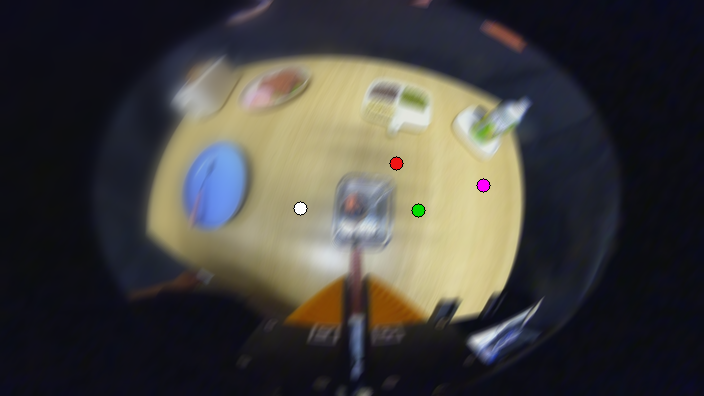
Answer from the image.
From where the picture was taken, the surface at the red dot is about 33 cm away.
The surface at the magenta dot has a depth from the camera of 33 cm.
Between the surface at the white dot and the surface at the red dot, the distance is 20 cm.
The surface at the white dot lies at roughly 32 cm from the camera.
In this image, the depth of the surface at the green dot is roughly 32 cm.
